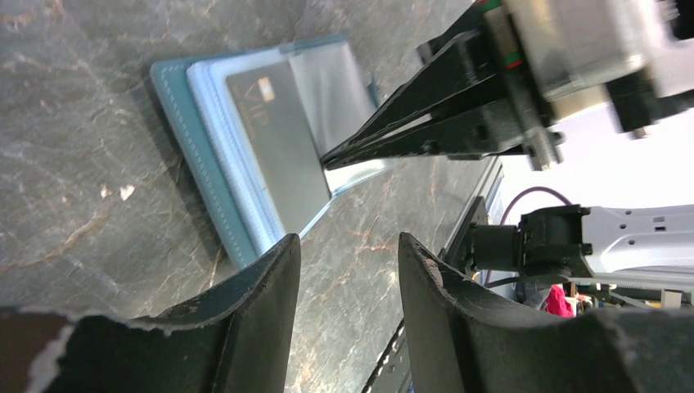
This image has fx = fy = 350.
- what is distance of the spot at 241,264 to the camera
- Around 170 mm.
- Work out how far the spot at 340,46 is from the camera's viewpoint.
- Around 256 mm.
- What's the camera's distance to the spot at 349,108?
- Approximately 261 mm.
